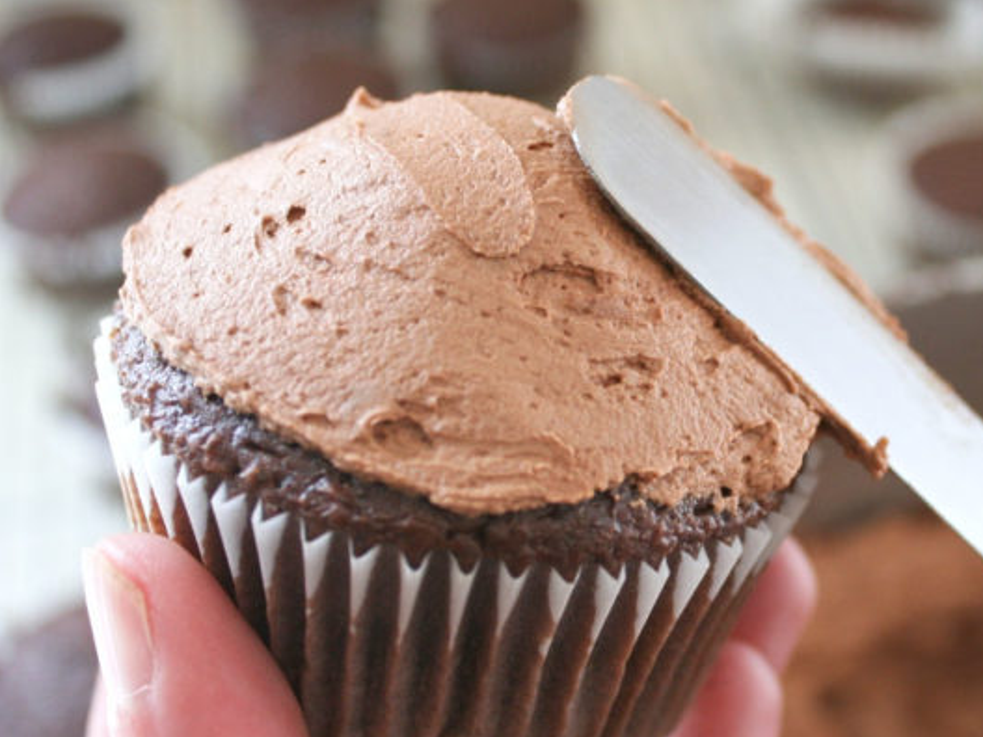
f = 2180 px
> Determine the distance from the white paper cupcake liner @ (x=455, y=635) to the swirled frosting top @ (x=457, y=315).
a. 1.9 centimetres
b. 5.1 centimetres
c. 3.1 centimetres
c
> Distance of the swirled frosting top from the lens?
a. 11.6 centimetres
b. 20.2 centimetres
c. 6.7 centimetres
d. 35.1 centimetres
b
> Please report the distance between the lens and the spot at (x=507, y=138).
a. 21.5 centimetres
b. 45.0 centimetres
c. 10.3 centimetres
a
